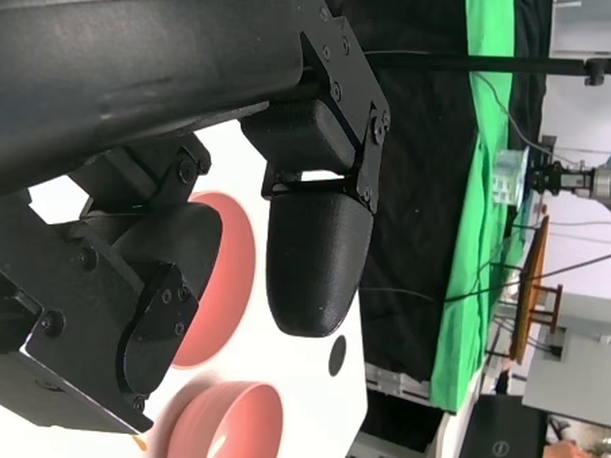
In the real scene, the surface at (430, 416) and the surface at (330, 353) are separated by 32.3 inches, point to point.
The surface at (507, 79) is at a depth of 39.7 inches.
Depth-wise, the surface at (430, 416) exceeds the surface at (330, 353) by 27.2 inches.
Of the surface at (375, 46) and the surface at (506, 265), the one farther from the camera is the surface at (506, 265).
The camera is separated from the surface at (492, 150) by 38.8 inches.
